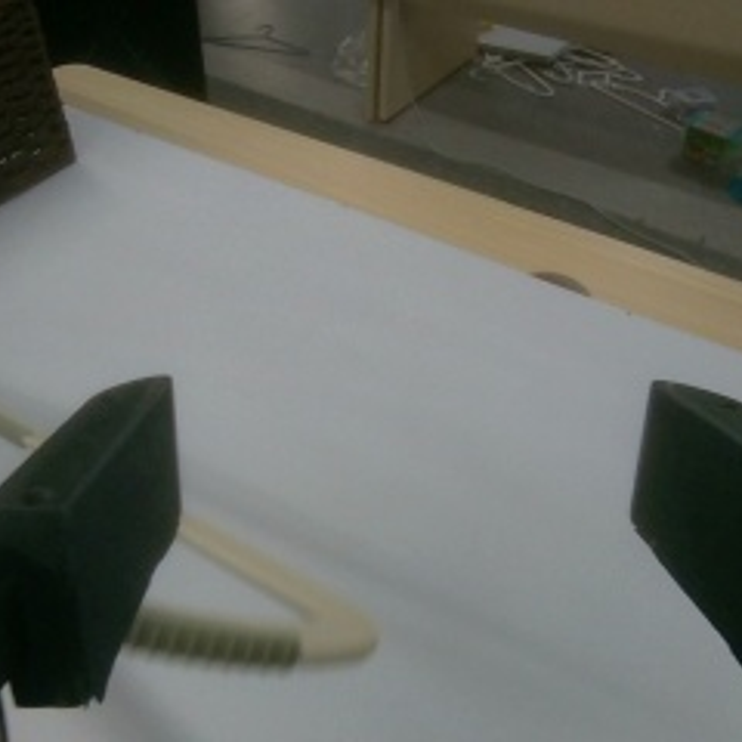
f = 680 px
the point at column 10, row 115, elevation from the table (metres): 0.051
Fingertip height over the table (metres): 0.178
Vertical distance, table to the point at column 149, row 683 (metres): 0.000
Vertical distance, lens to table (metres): 0.266
